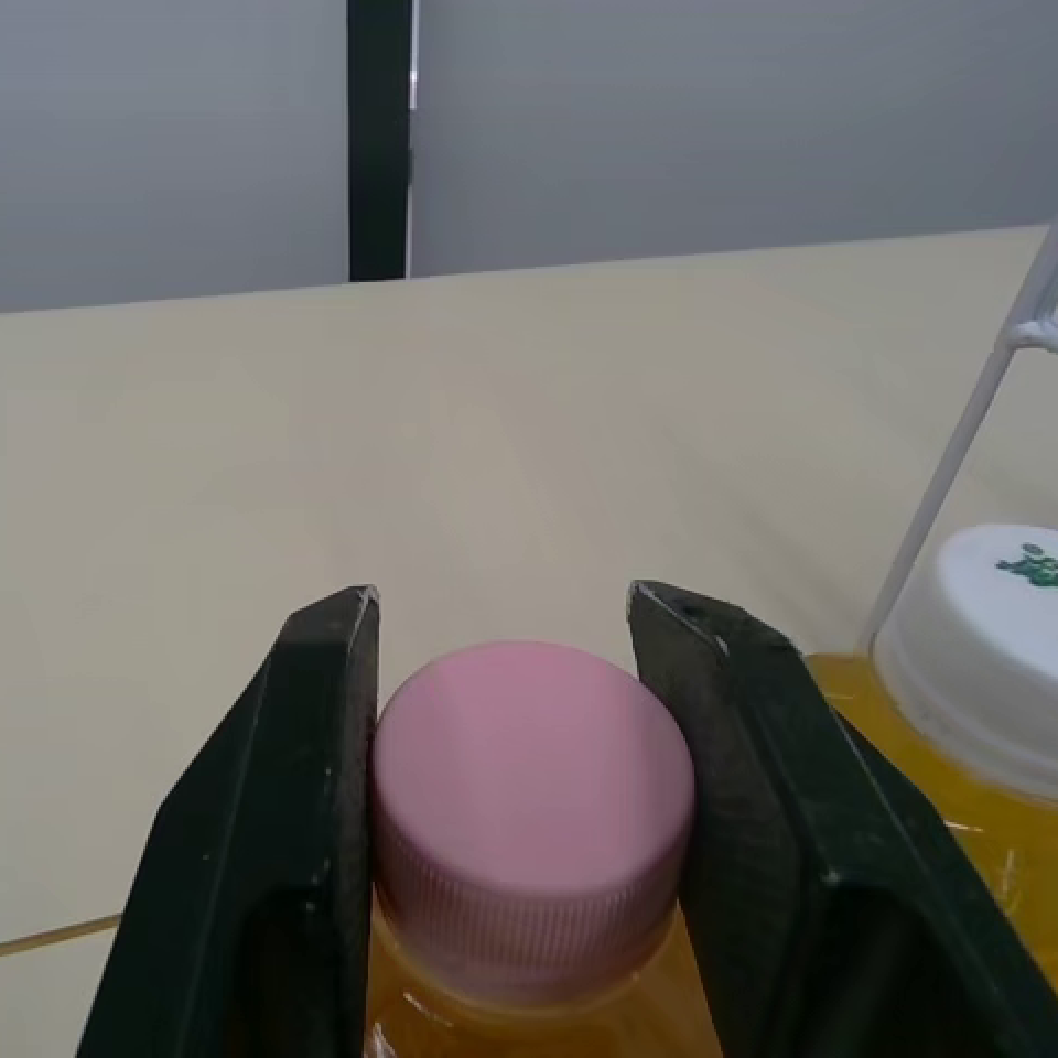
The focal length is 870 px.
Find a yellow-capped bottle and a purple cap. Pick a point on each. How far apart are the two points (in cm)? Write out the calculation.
Yellow-capped bottle: at (995, 682), depth ≈ 8.1 cm
Purple cap: at (530, 772), depth ≈ 7.7 cm
Difference in the image plane ≈ 4.5 cm
Depth difference = 8.1 - 7.7 = 0.4 cm
Distance = √(difference in the image plane² + depth difference²) = √(4.5² + 0.4²) = 4.5 cm
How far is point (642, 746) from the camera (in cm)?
7.9
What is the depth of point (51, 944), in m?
0.212
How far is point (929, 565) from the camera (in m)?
0.090
